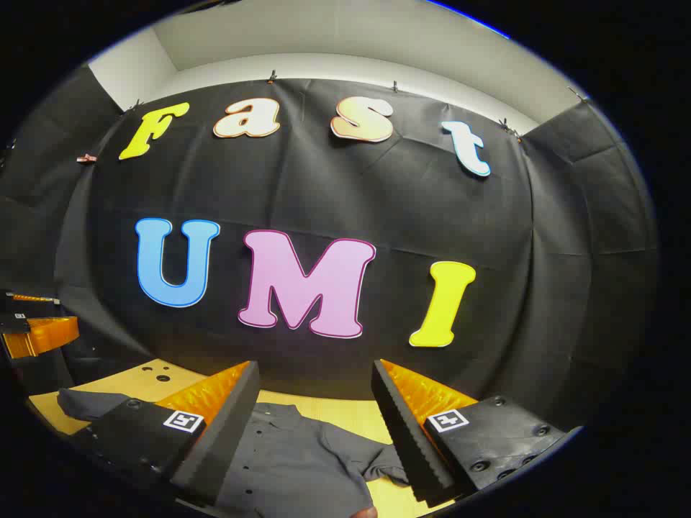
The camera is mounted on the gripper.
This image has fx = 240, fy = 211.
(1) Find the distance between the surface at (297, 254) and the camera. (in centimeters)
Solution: Depth: 60.7 centimeters.
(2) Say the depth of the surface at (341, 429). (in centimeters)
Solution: Estimated at 48.8 centimeters.
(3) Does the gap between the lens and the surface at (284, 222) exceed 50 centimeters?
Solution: Yes
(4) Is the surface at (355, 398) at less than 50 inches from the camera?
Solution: Yes
